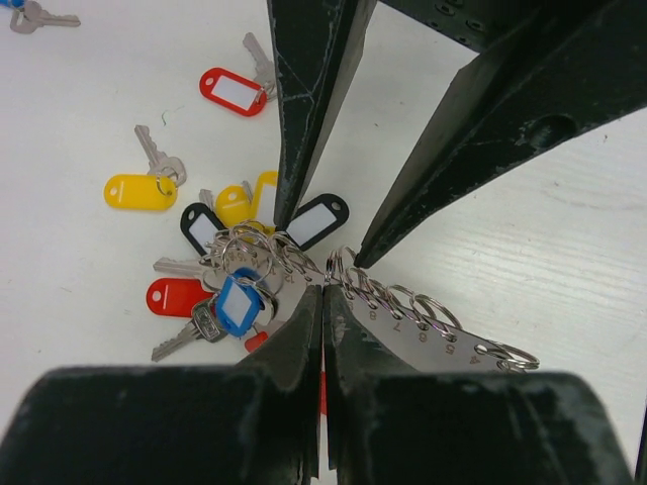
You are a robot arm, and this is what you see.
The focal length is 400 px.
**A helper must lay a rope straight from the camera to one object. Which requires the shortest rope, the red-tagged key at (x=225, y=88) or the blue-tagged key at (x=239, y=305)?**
the blue-tagged key

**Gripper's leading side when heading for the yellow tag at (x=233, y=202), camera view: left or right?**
left

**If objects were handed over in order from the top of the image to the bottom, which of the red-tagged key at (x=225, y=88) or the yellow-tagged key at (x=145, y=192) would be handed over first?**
the red-tagged key

